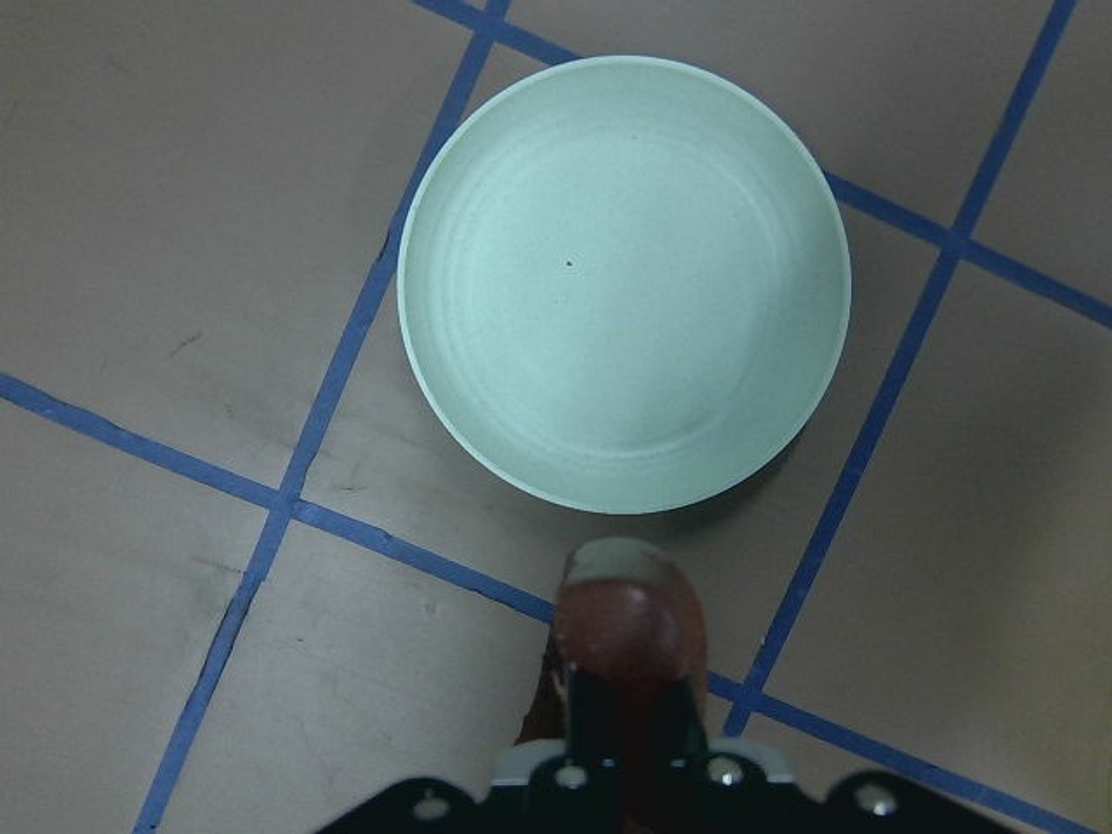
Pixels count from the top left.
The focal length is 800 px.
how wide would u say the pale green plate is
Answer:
20.0cm
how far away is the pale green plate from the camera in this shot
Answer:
37.2cm
